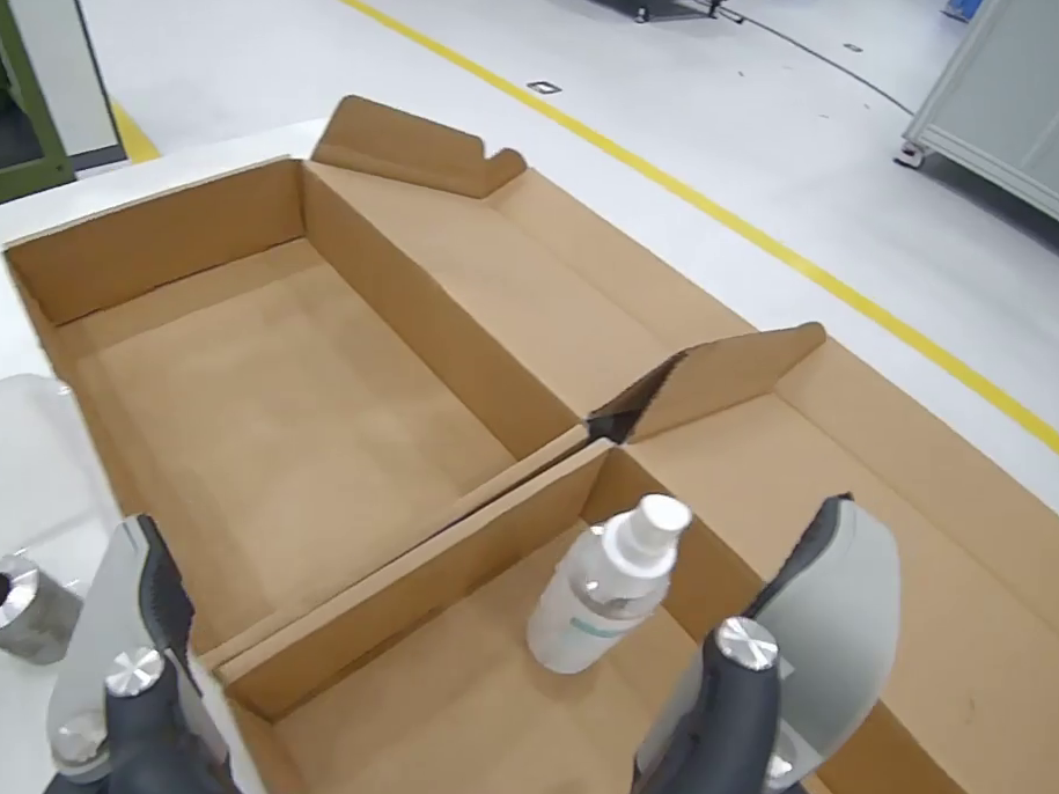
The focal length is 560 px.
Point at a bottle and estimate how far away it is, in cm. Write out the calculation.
Location: (609, 580)
Edge pixels: (573, 544), (646, 617)
Apparent span = sqrt((646 - 573)^2 + (617 - 544)^2) = 103 px
True span: about 4.0 cm
Distance from the camera = focal length * true span / apparent span = 560 * 4.0 / 103 = 21.7 cm
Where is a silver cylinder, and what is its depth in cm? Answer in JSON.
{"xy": [13, 605], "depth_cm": 23.6}
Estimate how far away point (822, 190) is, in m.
1.996
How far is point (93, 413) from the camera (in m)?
0.331
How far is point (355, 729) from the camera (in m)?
0.263
